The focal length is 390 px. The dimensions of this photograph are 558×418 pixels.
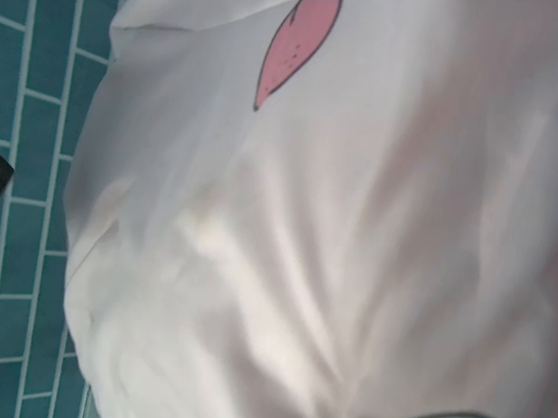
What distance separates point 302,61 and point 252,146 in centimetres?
3.3

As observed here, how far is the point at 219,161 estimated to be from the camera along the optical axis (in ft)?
0.556

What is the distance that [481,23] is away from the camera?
0.099 m

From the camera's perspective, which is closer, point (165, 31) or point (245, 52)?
point (245, 52)

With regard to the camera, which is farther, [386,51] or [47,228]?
[47,228]

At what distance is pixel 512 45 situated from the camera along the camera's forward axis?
0.313ft

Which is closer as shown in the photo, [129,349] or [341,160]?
[341,160]

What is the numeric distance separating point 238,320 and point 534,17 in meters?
0.122

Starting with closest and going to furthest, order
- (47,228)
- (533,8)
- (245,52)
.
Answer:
(533,8), (245,52), (47,228)

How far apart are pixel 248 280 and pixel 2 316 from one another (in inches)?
23.66

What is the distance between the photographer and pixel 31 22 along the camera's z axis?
54.5 cm

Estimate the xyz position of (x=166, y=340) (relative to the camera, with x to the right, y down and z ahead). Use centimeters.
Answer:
(-4.4, 5.0, 16.6)

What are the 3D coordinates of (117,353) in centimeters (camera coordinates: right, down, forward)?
(-7.4, 6.5, 20.0)

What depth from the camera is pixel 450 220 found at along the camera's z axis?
95 millimetres

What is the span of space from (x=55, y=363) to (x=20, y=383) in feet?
0.153

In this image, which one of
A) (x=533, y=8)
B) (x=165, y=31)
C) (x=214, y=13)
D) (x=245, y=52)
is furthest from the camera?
(x=165, y=31)

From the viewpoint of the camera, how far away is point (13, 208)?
1.925 ft

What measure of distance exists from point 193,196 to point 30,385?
0.629 m

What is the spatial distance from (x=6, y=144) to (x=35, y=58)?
0.101 meters

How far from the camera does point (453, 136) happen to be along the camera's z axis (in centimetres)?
9.9

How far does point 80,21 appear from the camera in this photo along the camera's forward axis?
1.868ft

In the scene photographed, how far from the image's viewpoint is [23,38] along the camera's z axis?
1.793 feet

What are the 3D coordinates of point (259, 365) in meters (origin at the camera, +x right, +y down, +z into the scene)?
(-0.006, 0.049, 0.130)
